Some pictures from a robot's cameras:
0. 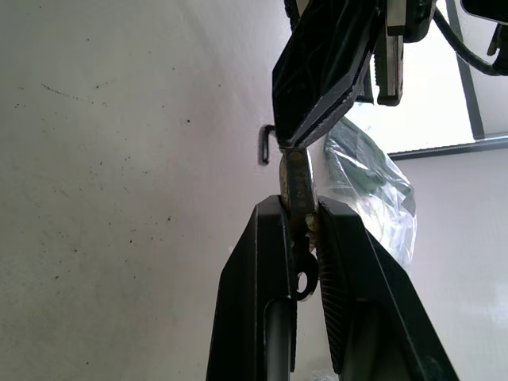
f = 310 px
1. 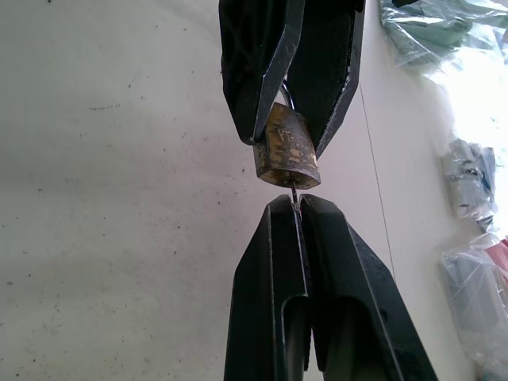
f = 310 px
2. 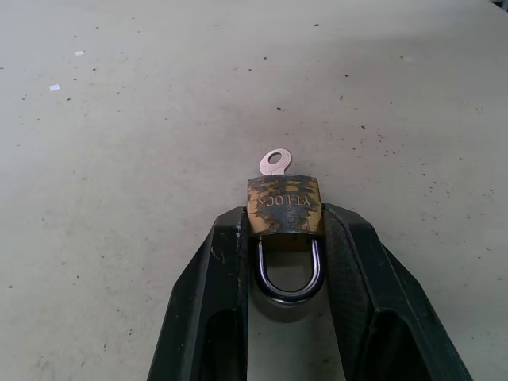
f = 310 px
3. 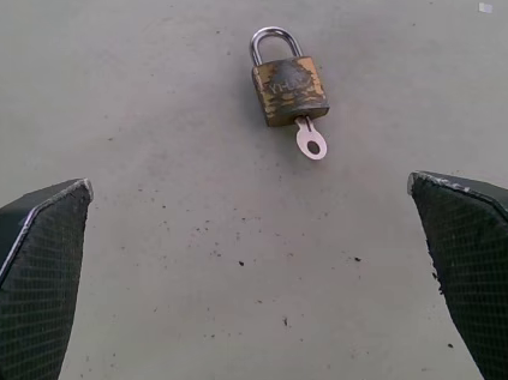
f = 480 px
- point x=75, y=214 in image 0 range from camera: 13 cm.
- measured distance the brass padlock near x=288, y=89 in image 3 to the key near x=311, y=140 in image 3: 2 cm.
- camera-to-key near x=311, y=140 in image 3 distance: 18 cm.
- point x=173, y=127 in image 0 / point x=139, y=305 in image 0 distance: 10 cm.
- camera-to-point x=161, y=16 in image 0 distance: 20 cm.
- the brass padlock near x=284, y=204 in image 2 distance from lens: 9 cm.
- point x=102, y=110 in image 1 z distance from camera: 14 cm.
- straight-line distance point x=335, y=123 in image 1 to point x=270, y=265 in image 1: 6 cm.
